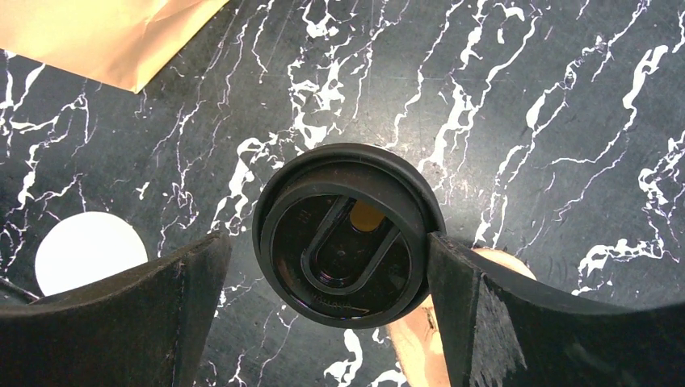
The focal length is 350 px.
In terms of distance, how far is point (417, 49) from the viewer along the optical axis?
0.27 meters

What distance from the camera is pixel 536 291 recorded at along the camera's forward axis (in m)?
0.08

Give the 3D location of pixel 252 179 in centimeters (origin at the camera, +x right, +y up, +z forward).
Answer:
(-7.4, 1.4, 28.7)

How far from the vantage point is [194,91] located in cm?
28.5

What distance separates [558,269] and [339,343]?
0.613 ft

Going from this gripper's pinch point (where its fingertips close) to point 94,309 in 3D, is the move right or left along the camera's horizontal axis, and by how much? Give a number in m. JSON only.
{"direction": "left", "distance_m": 0.042}

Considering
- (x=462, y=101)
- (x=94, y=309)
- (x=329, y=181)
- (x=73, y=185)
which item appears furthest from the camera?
(x=73, y=185)

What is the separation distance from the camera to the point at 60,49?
20.2cm

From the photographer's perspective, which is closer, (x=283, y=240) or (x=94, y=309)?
(x=94, y=309)

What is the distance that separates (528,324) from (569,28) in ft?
0.93

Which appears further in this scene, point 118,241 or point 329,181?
point 118,241

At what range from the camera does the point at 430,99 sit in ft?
0.90

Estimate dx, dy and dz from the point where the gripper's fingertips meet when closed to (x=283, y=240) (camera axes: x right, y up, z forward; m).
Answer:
(-0.017, -0.001, 0.000)

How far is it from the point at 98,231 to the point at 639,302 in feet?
1.46

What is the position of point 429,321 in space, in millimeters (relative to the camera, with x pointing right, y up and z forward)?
(67, -97, 272)

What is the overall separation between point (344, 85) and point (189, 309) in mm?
214

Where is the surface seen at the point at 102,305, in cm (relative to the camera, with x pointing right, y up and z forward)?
(-5.0, -2.2, 7.1)

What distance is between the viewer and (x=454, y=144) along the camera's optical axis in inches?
10.86

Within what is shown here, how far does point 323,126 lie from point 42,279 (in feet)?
0.87

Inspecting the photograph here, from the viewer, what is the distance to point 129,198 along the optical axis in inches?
11.56

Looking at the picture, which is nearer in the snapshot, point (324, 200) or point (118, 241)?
point (324, 200)

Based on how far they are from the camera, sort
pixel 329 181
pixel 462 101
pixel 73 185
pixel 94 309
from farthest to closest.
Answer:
pixel 73 185 → pixel 462 101 → pixel 329 181 → pixel 94 309

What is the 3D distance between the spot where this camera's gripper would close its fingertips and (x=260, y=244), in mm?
28

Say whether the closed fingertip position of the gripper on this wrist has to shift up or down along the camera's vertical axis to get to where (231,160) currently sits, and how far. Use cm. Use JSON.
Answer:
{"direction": "up", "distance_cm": 4.8}

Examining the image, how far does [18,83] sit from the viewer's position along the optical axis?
29.3 centimetres

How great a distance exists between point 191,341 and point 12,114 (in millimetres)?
317

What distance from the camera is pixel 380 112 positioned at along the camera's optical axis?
0.28 meters
